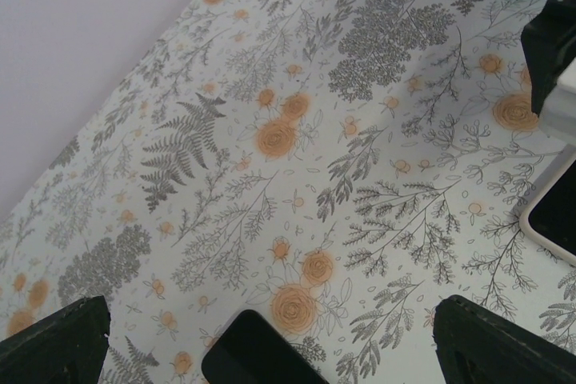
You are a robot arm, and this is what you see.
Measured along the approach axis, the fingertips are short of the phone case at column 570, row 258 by 5.2 in.
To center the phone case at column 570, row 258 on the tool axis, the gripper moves 8.4 in right and 2.9 in down.
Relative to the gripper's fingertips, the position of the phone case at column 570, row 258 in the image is higher.
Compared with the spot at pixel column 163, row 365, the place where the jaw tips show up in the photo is higher.
